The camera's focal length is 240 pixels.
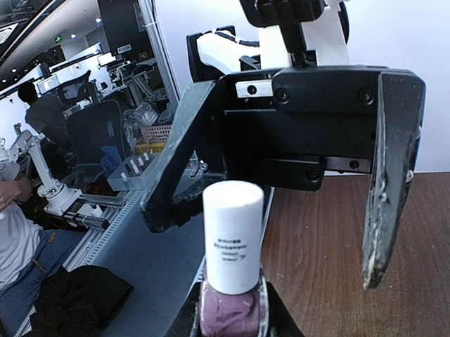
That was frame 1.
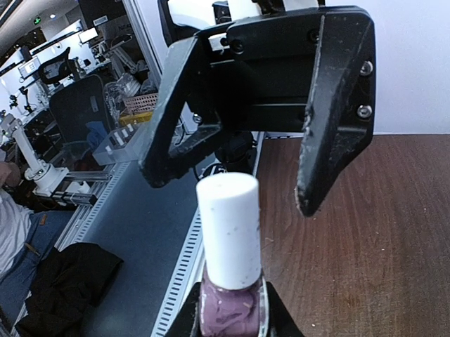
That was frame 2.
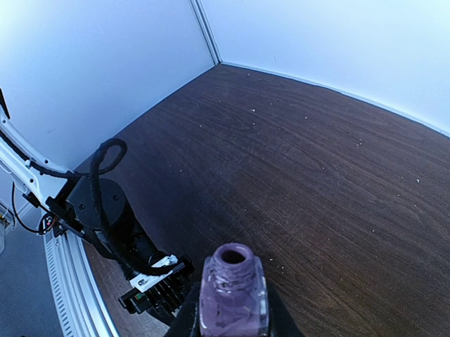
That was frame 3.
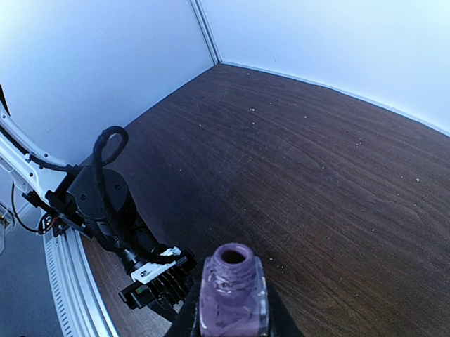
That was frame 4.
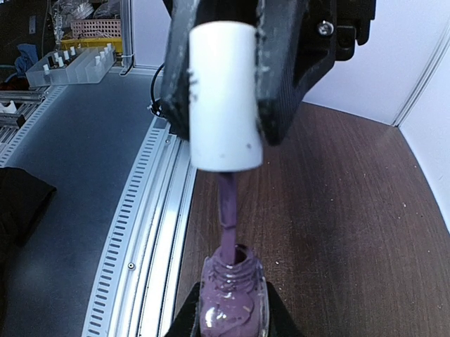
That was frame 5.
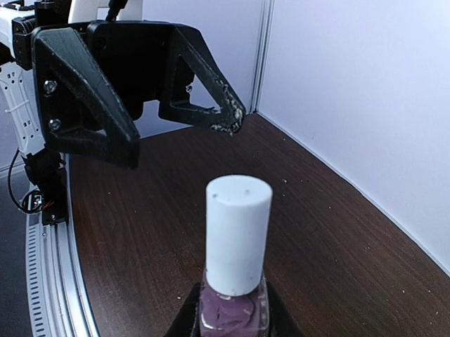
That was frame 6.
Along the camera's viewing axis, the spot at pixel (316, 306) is 0.36 m out.
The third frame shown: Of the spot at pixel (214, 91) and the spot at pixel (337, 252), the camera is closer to the spot at pixel (337, 252).
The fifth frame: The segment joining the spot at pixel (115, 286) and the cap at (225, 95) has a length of 0.36 m.
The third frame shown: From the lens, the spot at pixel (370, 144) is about 0.41 m away.
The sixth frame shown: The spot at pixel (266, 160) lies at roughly 0.69 m from the camera.
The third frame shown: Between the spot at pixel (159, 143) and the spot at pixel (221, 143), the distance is 0.19 m.
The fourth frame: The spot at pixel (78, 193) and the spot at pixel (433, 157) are 0.56 m apart.
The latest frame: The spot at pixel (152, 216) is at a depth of 0.49 m.
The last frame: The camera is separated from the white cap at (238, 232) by 0.05 m.
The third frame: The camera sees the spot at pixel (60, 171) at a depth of 0.27 m.
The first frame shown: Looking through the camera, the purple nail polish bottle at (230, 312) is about 0.06 m away.
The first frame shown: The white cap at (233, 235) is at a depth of 0.06 m.
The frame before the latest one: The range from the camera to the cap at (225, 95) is 0.04 m.
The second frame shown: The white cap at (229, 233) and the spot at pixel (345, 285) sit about 0.41 m from each other.
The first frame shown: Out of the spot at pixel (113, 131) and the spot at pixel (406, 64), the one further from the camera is the spot at pixel (113, 131).
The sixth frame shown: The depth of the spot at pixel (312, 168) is 0.68 m.
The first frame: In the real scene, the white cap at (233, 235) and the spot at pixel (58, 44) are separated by 5.86 m, point to point.
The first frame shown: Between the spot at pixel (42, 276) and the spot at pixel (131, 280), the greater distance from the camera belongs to the spot at pixel (42, 276).
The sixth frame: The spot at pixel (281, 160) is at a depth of 0.70 m.
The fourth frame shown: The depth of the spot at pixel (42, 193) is 0.24 m.
